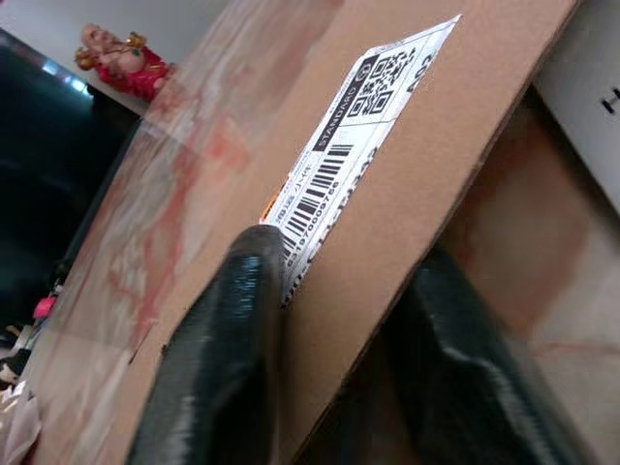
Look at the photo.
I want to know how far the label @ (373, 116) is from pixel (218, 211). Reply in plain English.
They're about 15.0 cm apart.
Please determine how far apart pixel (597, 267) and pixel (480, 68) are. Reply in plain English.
Around 4.4 cm, point to point.
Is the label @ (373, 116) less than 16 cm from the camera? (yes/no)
yes
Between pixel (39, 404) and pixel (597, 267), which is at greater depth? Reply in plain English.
Pixel (39, 404).
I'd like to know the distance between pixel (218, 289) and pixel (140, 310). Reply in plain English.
The distance is about 23.7 cm.
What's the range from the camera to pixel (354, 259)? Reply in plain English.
Looks like 8.4 cm.
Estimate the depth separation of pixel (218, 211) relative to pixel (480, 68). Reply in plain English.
16.2 cm, approximately.
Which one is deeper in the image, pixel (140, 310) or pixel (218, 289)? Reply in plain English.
The more distant is pixel (140, 310).
